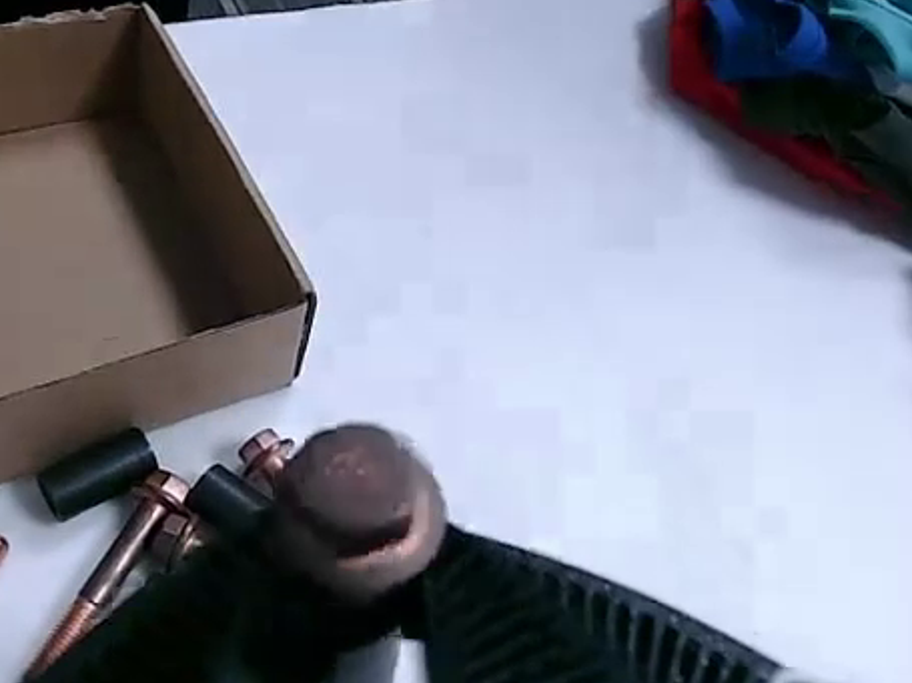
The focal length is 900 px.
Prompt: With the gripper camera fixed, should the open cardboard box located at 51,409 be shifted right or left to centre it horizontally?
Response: right

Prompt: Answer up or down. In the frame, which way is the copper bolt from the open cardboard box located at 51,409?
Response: down

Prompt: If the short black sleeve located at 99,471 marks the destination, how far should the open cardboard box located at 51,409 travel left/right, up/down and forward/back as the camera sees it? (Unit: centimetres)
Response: 0.9 cm to the right, 2.0 cm down, 1.6 cm forward

